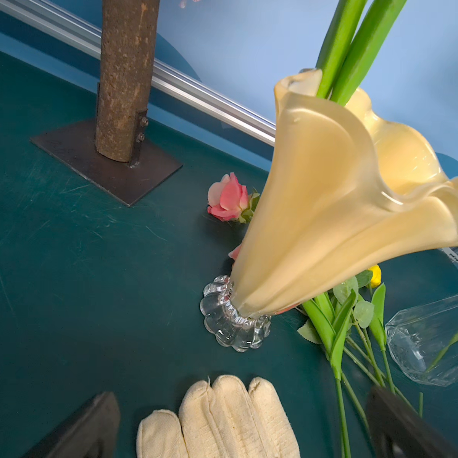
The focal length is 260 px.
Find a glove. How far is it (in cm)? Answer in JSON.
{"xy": [231, 422], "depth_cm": 22.1}
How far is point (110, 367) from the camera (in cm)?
21.3
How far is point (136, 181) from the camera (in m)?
0.342
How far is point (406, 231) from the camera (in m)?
0.143
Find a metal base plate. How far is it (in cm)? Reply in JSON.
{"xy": [126, 182], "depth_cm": 33.5}
